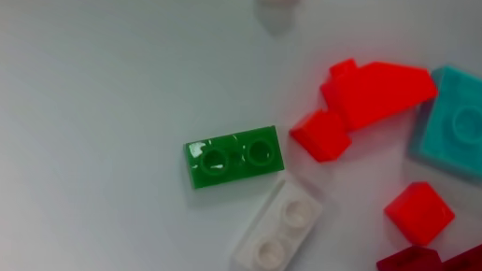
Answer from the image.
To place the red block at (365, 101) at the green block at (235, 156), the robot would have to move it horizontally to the left in the image.
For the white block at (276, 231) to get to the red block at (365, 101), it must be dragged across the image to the right.
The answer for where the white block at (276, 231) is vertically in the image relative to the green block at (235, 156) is down.
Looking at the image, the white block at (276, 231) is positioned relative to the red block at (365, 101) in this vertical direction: down.
